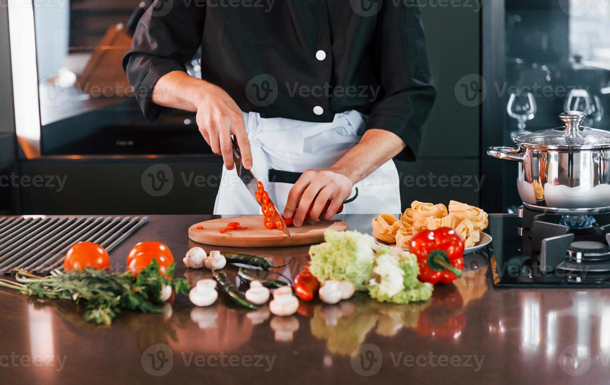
closer to viewer the kitchen knife @ (252,182) vs the white plate @ (467,251): The white plate
camera range to the cauliflower @ (397,278): 1.37 metres
closer one (the spot at (313,6), the spot at (543,314)): The spot at (543,314)
